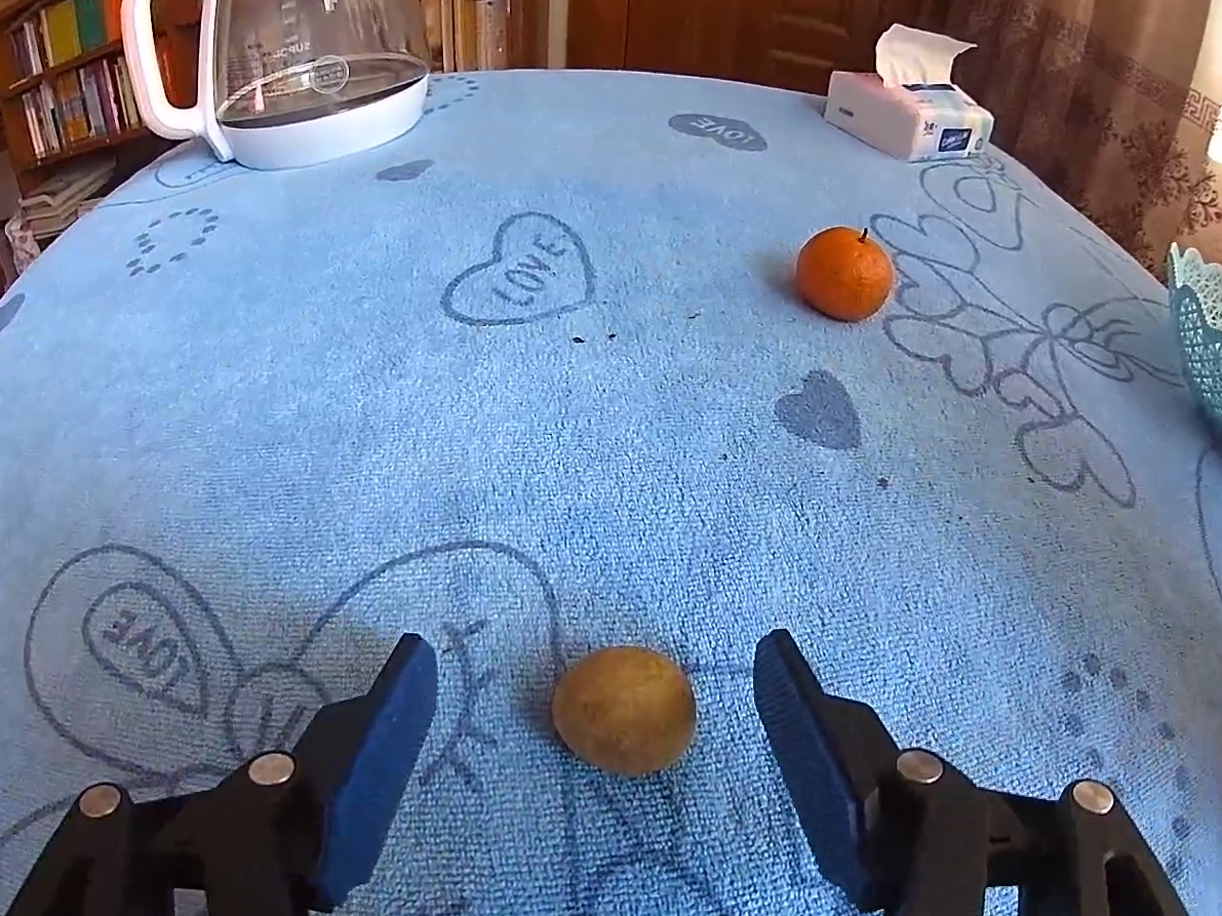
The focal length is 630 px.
> Along the camera's left-right direction, which way would the tissue pack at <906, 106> have to move to get closer to the small brownish round fruit at <621, 708>: right or left?
left
> Moving the tissue pack away from the photo's centre by pushing: which side is the pusher on, right or left?
left
> Suppose the tissue pack and the small brownish round fruit at <621, 708> were aligned directly in front of the lens, one behind the other. Which would be hidden, the tissue pack or the small brownish round fruit at <621, 708>?
the tissue pack
> If a cord tied at the lens exactly reached the tissue pack, would it be too short for the small brownish round fruit at <621, 708>?
no
